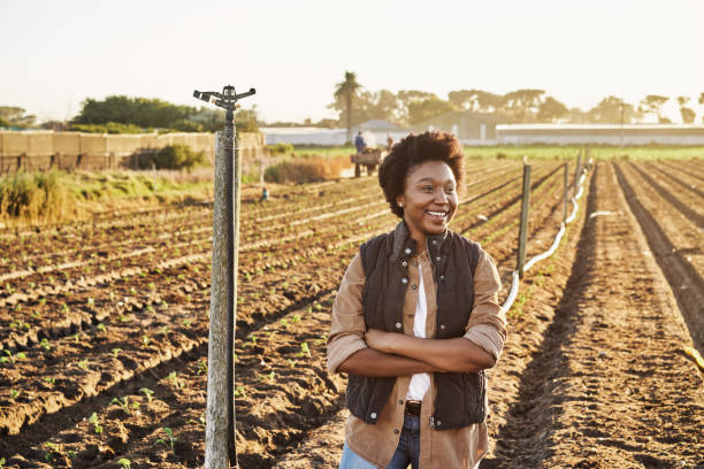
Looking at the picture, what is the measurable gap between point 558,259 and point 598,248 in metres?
1.50

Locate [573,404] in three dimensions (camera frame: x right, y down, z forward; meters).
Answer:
(1.68, 1.28, 5.55)

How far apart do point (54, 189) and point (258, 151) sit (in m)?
16.6

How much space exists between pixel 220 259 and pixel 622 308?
7285 mm

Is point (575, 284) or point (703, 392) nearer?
point (703, 392)

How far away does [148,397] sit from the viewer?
543 cm

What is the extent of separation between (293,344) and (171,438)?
7.98 ft

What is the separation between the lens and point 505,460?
4.79 meters

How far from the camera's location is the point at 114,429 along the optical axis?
4.89 meters

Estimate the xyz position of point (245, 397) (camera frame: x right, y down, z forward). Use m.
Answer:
(-0.79, 1.21, 5.43)

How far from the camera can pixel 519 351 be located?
7.08m

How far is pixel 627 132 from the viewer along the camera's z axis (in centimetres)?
7912

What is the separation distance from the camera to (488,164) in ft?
137

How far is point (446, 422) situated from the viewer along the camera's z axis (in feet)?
7.36

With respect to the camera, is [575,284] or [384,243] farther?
[575,284]

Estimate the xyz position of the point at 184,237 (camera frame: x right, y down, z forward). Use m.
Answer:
(-2.99, 0.05, 13.12)

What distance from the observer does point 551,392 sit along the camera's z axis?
5.98m

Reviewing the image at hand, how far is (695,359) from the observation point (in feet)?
22.0

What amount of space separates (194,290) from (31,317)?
2167mm

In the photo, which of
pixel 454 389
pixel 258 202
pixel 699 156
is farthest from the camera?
pixel 699 156

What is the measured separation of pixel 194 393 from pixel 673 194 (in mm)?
22441

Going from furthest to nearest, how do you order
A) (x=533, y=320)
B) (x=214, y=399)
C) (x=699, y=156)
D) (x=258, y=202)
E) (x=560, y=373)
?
(x=699, y=156)
(x=258, y=202)
(x=533, y=320)
(x=560, y=373)
(x=214, y=399)

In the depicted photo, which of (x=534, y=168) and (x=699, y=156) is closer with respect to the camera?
(x=534, y=168)
